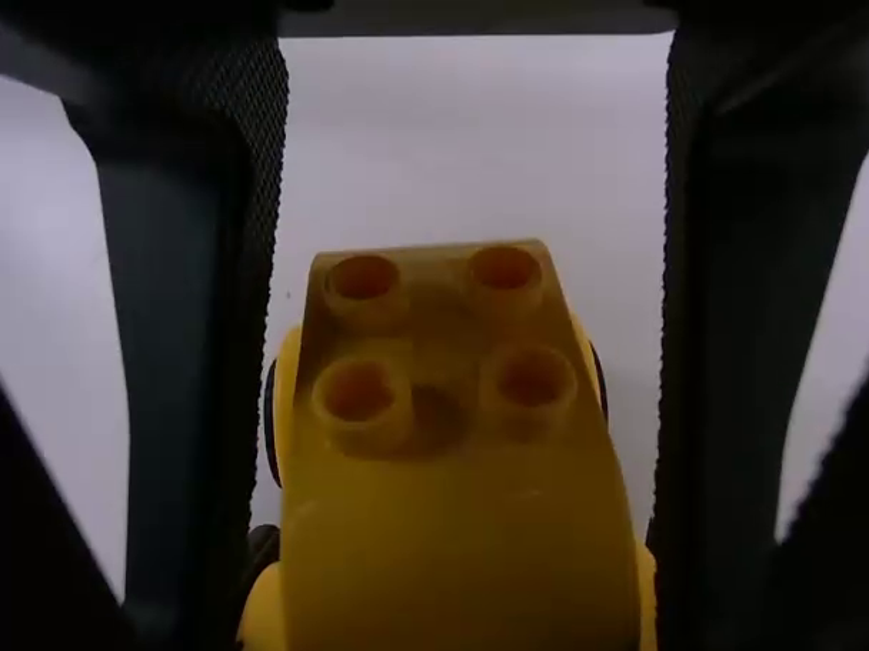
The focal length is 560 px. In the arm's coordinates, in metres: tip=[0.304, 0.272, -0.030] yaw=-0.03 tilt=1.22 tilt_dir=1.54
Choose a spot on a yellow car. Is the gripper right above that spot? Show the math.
Yellow car: at (458, 530)
Where the gripper would land: (463, 554)
Offset right in the image ≈ -0.002 m
Offset up in the image ≈ -0.014 m, after correcting for the viewing angle (in raw pixels, the point is above the landing spot)
Image right, in the arm's axes = (cos(yaw), sin(yaw)) = (cos(-0.03), sin(-0.03)) = (1.000, -0.030)
Image up, in the arm's axes = (-sin(yaw), cos(yaw)) = (0.030, 1.000)
Move = offset right × image right + offset up × image up = -0.002 × (1.000, -0.030) + (-0.014) × (0.030, 1.000) = (-0.002, -0.014) m
Target = tip + move = (0.304, 0.272) + (-0.002, -0.014) = (0.302, 0.258) m
Distance to move = √((-0.002)² + (-0.014)²) = 0.014 m
Lined up (within 0.02 m)? 0.014 < 0.02, so yes
